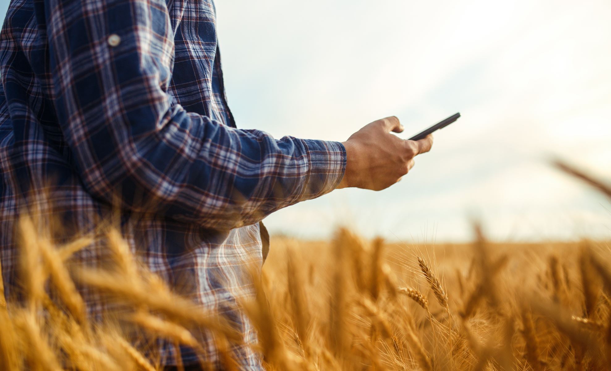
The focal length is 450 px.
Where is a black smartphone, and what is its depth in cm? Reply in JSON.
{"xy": [435, 127], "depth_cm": 70.2}
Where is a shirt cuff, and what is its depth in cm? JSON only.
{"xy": [324, 166], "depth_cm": 53.2}
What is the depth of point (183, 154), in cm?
45.1
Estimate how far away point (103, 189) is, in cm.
45.0
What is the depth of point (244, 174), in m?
0.474
